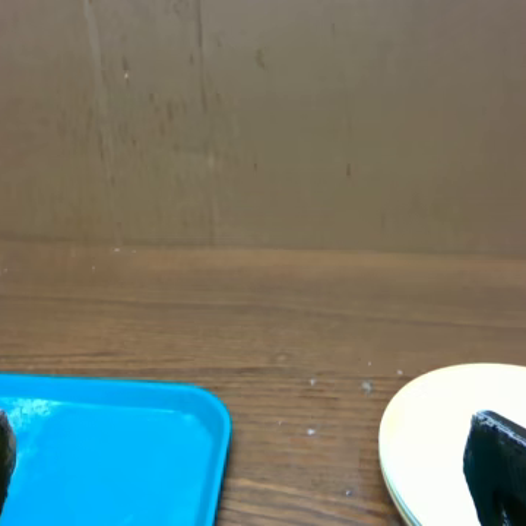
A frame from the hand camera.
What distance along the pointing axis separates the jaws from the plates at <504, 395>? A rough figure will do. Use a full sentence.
The remaining forward travel before the fingers are even with the plates at <504, 395> is 20 centimeters.
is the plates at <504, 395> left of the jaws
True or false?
False.
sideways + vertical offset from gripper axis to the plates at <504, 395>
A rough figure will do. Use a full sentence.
The in-plane displacement from the gripper axis to the plates at <504, 395> amounts to 19 centimeters to the right and 16 centimeters down.
